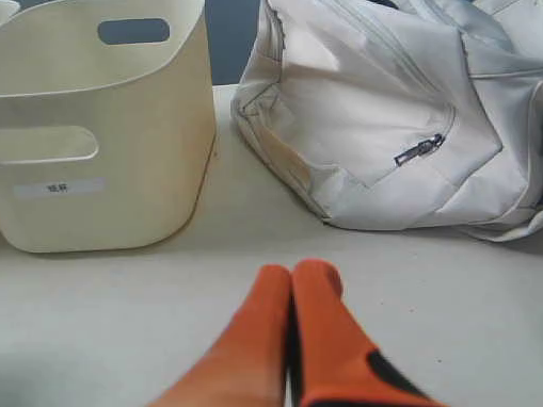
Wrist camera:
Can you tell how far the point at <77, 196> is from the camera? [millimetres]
383 millimetres

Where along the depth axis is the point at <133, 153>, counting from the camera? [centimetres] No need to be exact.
36 centimetres

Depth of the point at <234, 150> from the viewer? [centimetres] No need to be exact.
53 centimetres

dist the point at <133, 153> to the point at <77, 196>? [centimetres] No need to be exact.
6 centimetres

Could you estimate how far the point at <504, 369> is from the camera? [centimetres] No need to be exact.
30 centimetres

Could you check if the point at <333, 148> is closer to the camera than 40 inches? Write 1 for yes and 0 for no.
1

